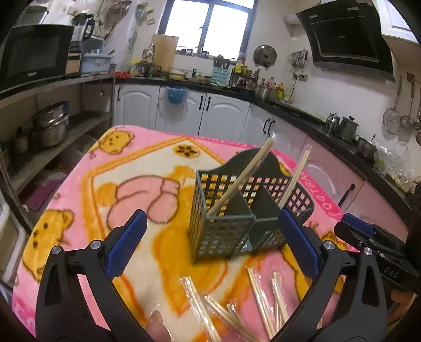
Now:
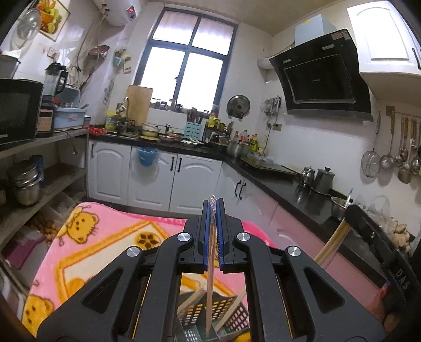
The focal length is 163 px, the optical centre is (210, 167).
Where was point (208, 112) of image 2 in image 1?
[235, 59]
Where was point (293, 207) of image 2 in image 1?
[325, 137]
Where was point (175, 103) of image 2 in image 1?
[201, 50]
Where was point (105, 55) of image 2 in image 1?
[127, 8]
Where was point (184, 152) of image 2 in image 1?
[213, 92]
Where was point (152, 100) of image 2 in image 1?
[177, 47]
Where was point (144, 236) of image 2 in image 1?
[182, 148]
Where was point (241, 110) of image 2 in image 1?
[267, 59]
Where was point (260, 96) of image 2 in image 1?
[287, 49]
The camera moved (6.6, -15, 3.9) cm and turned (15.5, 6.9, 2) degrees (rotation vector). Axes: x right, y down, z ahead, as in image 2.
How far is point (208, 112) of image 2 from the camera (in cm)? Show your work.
Same point in image 1: (235, 59)
Lens distortion: too large to triangulate
Depth ≈ 192.9 cm
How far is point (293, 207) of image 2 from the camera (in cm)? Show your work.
Same point in image 1: (325, 137)
Lens distortion: too large to triangulate
Depth ≈ 59.0 cm
